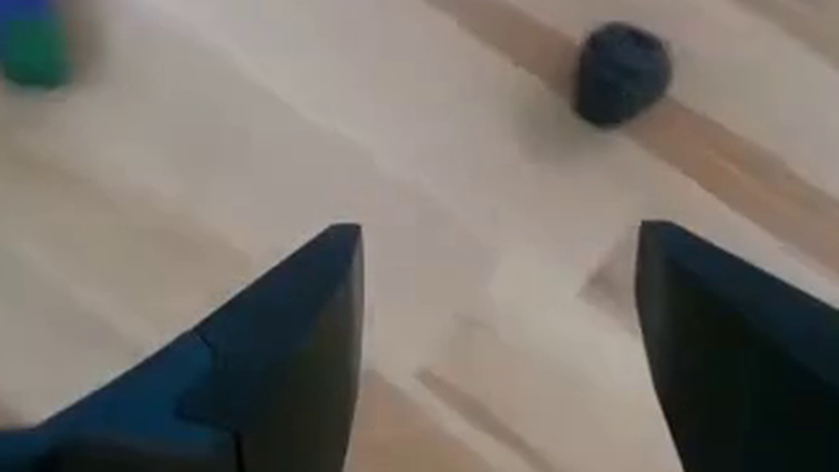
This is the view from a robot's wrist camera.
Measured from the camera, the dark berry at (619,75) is 20.3 cm away.
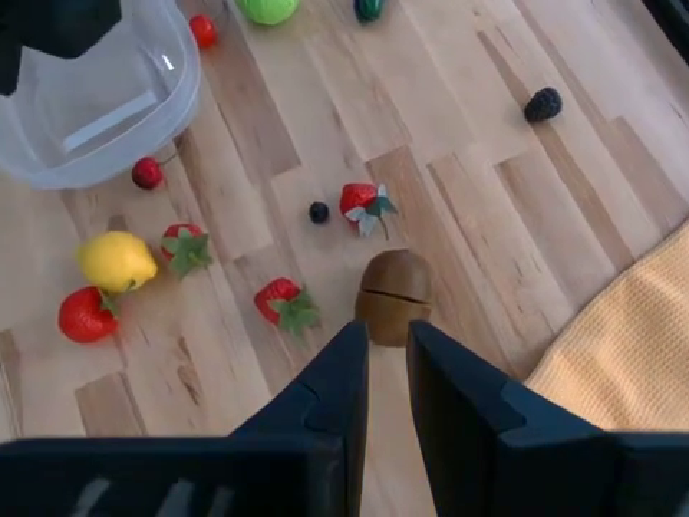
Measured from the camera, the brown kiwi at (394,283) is 29.9 cm away.
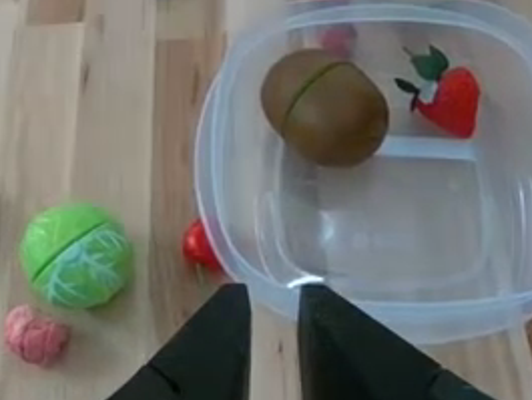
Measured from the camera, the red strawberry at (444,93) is 32.8 cm away.
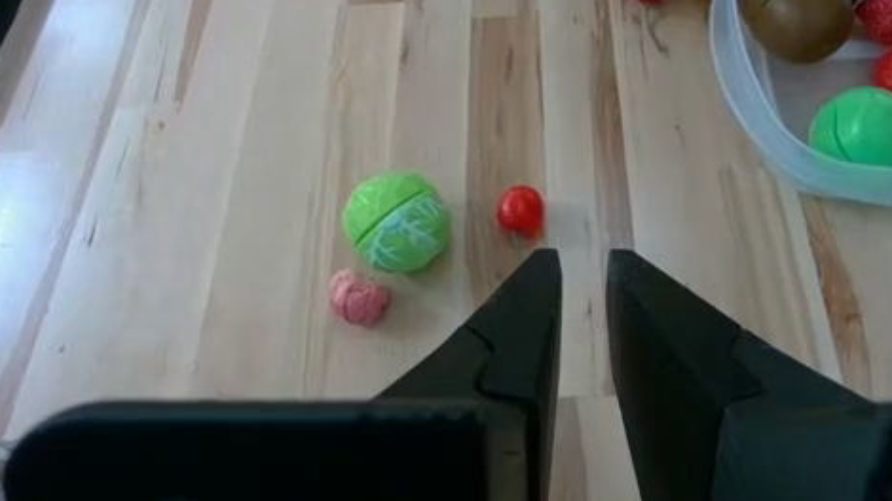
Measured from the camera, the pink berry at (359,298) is 28.7 cm away.
